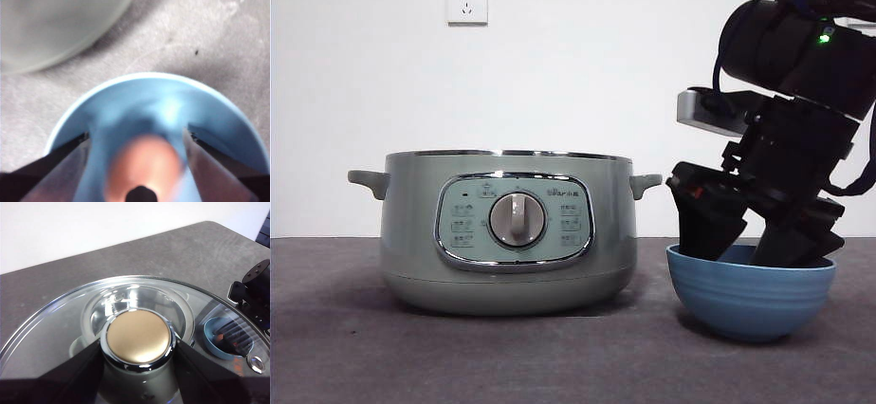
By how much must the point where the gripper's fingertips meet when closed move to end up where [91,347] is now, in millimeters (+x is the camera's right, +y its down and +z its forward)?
(-27, -1, -23)

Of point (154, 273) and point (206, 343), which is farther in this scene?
point (154, 273)

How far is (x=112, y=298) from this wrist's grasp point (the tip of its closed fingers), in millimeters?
74

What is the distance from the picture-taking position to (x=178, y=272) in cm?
73.5

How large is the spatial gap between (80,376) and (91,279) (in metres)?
0.643

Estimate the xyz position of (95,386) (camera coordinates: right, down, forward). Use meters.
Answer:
(-0.023, 0.046, 0.106)

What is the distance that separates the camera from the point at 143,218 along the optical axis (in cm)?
87.2

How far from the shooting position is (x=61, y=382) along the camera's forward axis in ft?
0.244

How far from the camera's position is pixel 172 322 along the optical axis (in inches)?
7.69

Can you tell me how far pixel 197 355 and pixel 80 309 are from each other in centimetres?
12.7

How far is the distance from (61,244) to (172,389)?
30.42 inches

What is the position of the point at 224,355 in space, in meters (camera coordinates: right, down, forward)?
(0.208, 0.125, 0.464)

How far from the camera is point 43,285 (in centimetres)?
67.3

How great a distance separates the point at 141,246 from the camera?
2.849 ft

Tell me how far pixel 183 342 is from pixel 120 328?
41 mm

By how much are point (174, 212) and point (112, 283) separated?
34.17 inches

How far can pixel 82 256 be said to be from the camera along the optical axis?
31.74 inches

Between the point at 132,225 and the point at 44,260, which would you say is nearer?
the point at 44,260

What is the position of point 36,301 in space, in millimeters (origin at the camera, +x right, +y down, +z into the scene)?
(-327, -6, 619)

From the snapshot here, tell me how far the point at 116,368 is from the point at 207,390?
43mm

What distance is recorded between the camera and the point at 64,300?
0.191 m

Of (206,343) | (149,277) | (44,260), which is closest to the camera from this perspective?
(149,277)

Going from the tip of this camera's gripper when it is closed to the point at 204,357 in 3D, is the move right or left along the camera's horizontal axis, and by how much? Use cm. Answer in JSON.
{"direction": "right", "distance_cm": 3.4}

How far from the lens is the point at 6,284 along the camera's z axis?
674mm

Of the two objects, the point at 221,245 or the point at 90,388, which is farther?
the point at 221,245

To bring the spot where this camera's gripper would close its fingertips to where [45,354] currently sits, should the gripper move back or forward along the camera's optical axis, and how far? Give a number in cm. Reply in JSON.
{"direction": "forward", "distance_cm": 3.8}

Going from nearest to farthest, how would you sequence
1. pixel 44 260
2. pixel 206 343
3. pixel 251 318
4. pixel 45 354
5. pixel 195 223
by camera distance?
1. pixel 45 354
2. pixel 251 318
3. pixel 206 343
4. pixel 44 260
5. pixel 195 223
